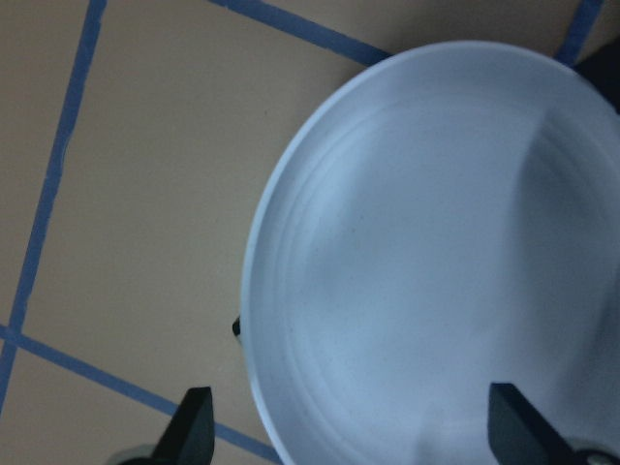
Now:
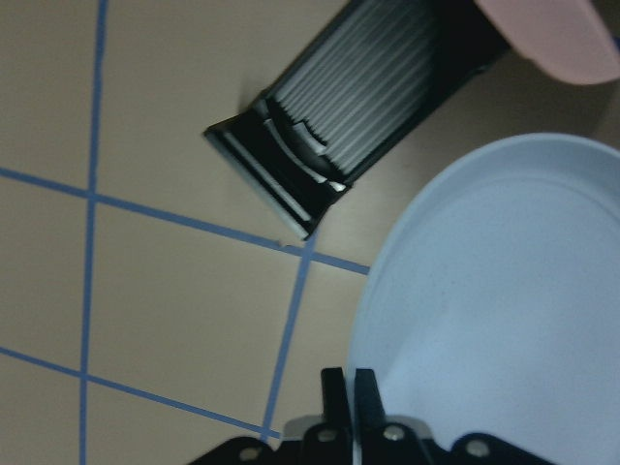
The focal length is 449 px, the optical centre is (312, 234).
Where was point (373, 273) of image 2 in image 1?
moved
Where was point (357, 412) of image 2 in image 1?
on the gripper
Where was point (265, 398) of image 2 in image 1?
out of view
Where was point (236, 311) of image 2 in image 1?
out of view
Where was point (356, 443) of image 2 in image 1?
on the gripper
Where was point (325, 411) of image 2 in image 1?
on the gripper
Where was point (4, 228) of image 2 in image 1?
out of view
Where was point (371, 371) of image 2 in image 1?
on the gripper
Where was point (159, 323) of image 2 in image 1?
out of view
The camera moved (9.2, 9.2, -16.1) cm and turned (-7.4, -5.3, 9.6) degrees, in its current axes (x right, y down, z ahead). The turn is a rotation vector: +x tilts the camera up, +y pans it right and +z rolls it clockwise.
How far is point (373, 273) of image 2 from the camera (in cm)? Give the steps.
Same point in image 1: it moved, so can't triangulate
Depth by eye ≈ 17.6 cm
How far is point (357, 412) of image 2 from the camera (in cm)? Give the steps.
Same point in image 1: it moves with the camera, so can't triangulate
Depth by eye ≈ 12.8 cm
